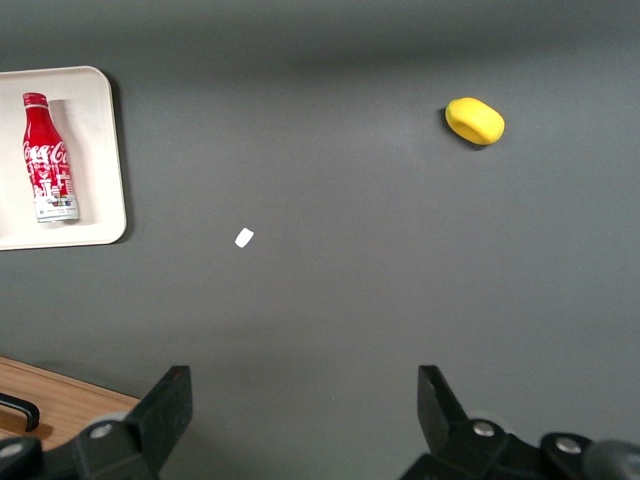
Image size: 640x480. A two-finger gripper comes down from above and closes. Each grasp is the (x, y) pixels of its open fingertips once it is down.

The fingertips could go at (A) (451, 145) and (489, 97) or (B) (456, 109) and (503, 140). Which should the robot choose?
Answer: A

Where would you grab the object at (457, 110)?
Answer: [[468, 92], [475, 153]]

